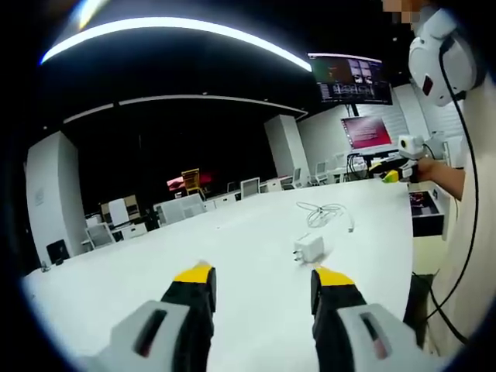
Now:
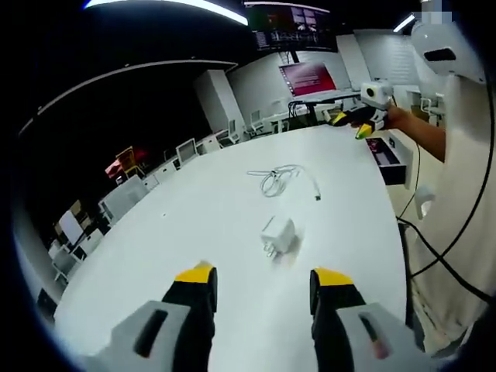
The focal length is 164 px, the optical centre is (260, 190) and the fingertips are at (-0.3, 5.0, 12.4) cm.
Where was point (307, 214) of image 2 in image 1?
[338, 240]
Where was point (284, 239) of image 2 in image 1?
[313, 249]
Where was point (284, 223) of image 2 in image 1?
[316, 237]
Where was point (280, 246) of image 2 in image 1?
[307, 254]
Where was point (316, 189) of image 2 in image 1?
[351, 223]
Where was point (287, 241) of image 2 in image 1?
[314, 252]
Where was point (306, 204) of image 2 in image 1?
[340, 235]
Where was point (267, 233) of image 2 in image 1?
[300, 242]
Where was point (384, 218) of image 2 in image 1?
[403, 254]
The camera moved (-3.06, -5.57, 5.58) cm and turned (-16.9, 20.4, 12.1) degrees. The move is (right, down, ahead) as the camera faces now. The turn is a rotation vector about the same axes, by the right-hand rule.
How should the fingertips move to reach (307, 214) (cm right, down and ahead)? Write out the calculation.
Match in image 1: (338, 240)
Lens distortion: too large to triangulate
Depth: about 26.4 cm
Right of the camera: about 7.9 cm
Down from the camera: about 3.9 cm
Offset = (right, down, depth) - fingertips = (7.9, 3.9, 26.4) - (-0.3, 5.0, 12.4) = (8.2, -1.1, 14.0) cm
Between the fingers? no
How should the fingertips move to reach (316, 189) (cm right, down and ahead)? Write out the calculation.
Match in image 1: (351, 223)
Lens distortion: too large to triangulate
Depth: about 31.3 cm
Right of the camera: about 11.2 cm
Down from the camera: about -0.3 cm
Offset = (right, down, depth) - fingertips = (11.2, -0.3, 31.3) - (-0.3, 5.0, 12.4) = (11.5, -5.3, 18.9) cm
Between the fingers? no
